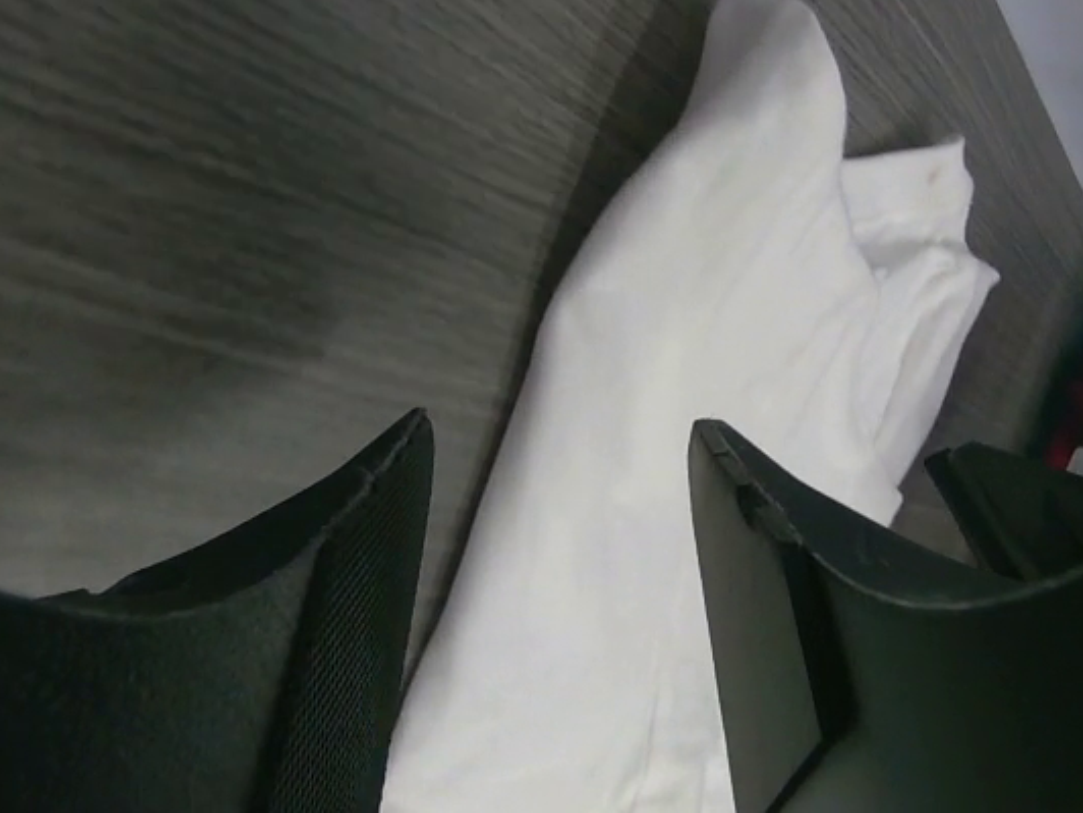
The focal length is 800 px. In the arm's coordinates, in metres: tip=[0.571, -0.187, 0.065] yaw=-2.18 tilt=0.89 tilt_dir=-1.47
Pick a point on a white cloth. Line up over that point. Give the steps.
White cloth: at (778, 288)
Spot straight below the gripper: (428, 358)
Error right in the image ≈ 0.102 m
Error up in the image ≈ 0.001 m
Image right, in the arm's axes = (cos(yaw), sin(yaw)) = (cos(-2.18), sin(-2.18)) = (-0.572, -0.820)
Image up, in the arm's axes = (-sin(yaw), cos(yaw)) = (0.820, -0.572)
Move = error right × image right + error up × image up = 0.102 × (-0.572, -0.820) + 0.001 × (0.820, -0.572) = (-0.058, -0.084) m
Target = tip + move = (0.571, -0.187) + (-0.058, -0.084) = (0.513, -0.271) m
Length of the move = √((-0.058)² + (-0.084)²) = 0.102 m
Lined up before the move (within 0.02 m)? 0.102 ≥ 0.02, so no
